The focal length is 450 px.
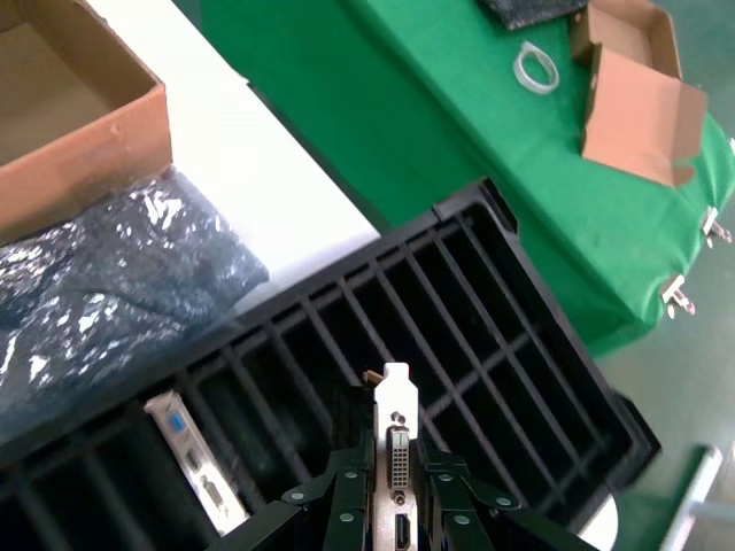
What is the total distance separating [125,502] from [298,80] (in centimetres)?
83.4

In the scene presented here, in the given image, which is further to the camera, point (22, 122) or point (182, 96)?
point (182, 96)

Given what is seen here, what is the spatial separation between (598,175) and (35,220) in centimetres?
82.7

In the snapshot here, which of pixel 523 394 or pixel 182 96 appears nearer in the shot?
pixel 523 394

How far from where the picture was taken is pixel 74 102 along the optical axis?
1.639 ft

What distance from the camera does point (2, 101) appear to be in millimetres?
475

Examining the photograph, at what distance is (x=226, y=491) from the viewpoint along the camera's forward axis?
316mm

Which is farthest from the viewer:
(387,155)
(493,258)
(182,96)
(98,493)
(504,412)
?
(387,155)

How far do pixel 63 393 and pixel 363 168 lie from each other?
2.357 feet

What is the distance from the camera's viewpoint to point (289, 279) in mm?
532

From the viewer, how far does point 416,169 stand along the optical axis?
2.849ft

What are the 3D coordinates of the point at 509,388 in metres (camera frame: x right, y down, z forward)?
(0.143, 0.113, 0.460)

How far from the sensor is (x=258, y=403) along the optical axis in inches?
14.26

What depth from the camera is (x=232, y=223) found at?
1.719ft

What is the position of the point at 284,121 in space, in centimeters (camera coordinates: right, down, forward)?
(-19.1, -35.1, 100.1)

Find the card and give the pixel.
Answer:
(393,442)

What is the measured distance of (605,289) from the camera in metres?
0.757

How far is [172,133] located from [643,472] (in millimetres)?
627
